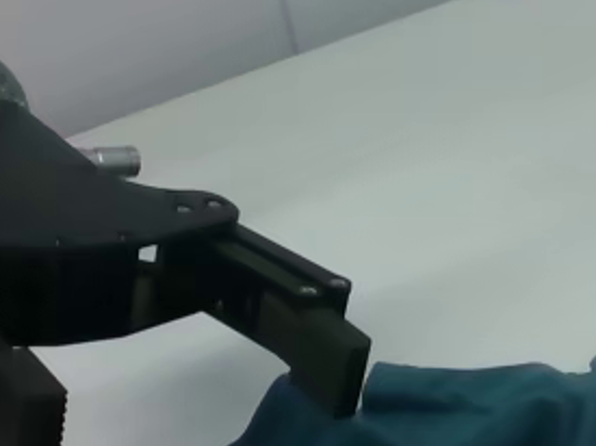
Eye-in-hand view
I need the actual distance from the spot at x=1, y=37 to the spot at x=209, y=167, not the on-screen one. In cm, please. Just the number. 22.8
I need the actual distance from the spot at x=213, y=375 to the spot at x=24, y=267, not the on-screen one. In cm, please. Just the number. 21.7
I need the actual distance from the spot at x=594, y=343 to the spot at x=295, y=102, not the on-screen one. In cm, please. Just the number. 35.6
Figure out the depth difference between the spot at x=209, y=167 and the closer spot at x=594, y=343
In cm, please. Just the number. 25.8
How far is the spot at x=213, y=375 from where the picture was taken? In cm, please. Just the number. 51.3
Depth of the spot at x=1, y=37 from the viewer? In cm, please. Just the number. 87.0
